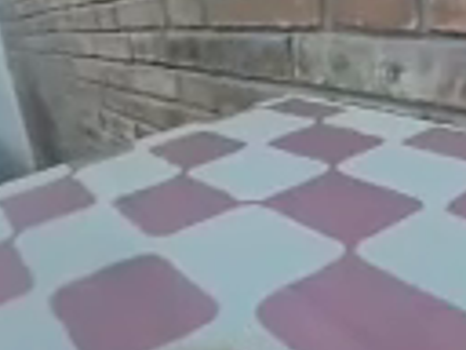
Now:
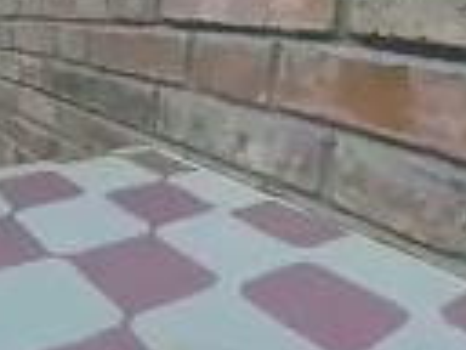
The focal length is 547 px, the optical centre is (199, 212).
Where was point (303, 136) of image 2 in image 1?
[463, 56]
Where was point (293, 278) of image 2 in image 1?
out of view
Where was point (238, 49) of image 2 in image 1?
out of view
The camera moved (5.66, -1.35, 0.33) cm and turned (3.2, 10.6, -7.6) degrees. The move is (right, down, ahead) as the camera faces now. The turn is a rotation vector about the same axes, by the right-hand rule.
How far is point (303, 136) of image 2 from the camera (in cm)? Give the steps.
Match in image 1: (463, 56)
Lens distortion: too large to triangulate
Depth by eye ≈ 41.0 cm
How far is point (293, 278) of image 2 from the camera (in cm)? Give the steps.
Match in image 1: out of view, so can't triangulate
Depth by eye ≈ 31.4 cm
